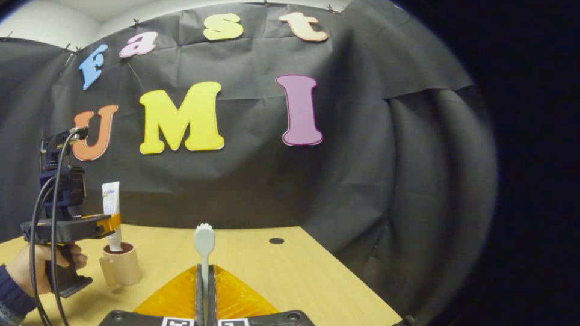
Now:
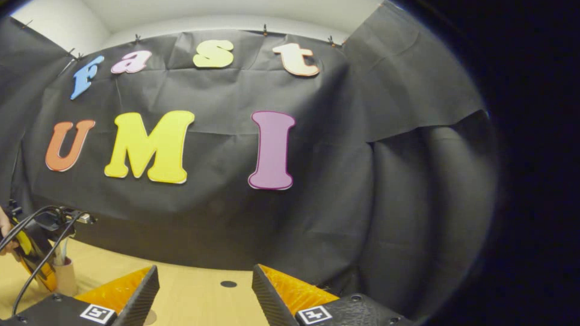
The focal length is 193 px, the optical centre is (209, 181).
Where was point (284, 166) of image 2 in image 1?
[313, 123]
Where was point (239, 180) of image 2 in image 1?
[274, 139]
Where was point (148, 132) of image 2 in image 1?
[177, 106]
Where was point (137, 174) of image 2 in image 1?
[174, 147]
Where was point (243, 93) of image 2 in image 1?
[261, 60]
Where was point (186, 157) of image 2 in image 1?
[220, 124]
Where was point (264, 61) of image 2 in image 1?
[273, 29]
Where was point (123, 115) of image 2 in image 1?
[147, 94]
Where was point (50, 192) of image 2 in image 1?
[86, 181]
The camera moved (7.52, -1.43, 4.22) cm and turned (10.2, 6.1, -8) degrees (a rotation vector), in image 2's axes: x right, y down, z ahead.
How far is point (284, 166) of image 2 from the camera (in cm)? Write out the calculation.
Same point in image 1: (313, 123)
Lens distortion: too large to triangulate
Depth by eye ≈ 61.6 cm
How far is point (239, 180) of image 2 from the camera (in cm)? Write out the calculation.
Same point in image 1: (274, 139)
Lens distortion: too large to triangulate
Depth by eye ≈ 64.7 cm
